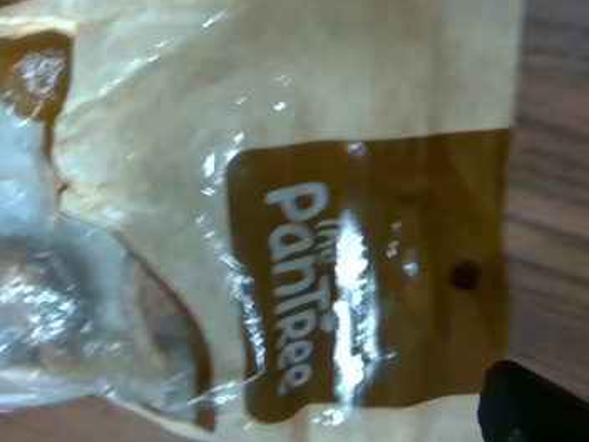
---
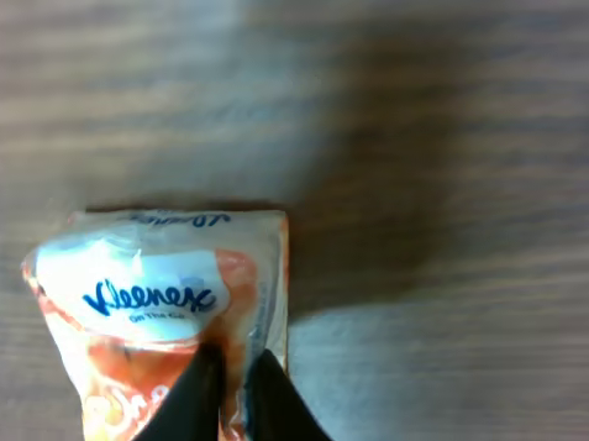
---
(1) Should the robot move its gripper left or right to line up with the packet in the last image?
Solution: left
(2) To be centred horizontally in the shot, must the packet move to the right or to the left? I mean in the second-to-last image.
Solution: right
